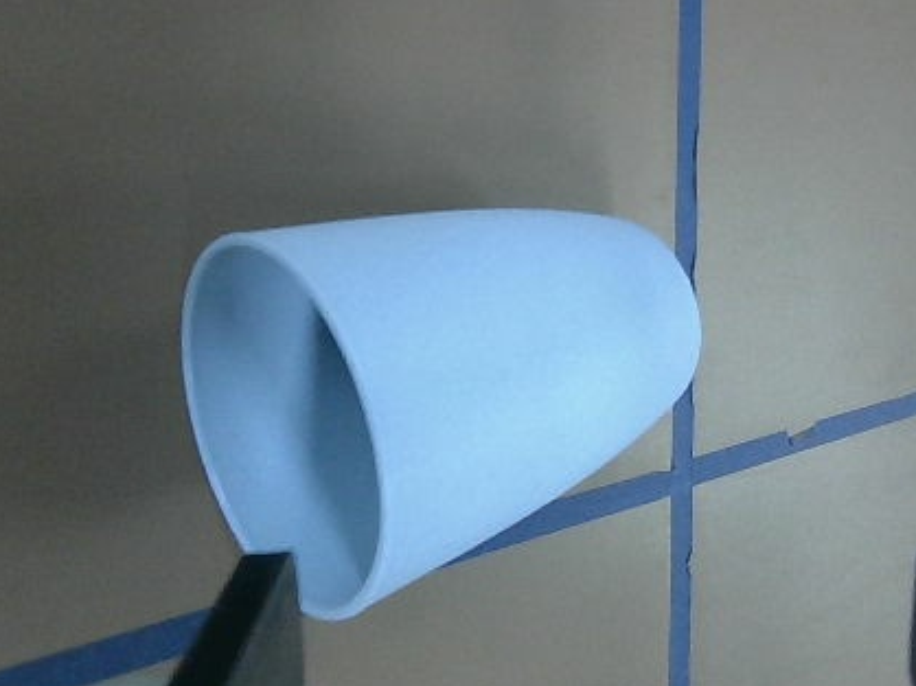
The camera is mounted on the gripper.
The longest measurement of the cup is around 11.5 cm.
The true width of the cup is 7.1 cm.
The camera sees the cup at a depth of 18.2 cm.
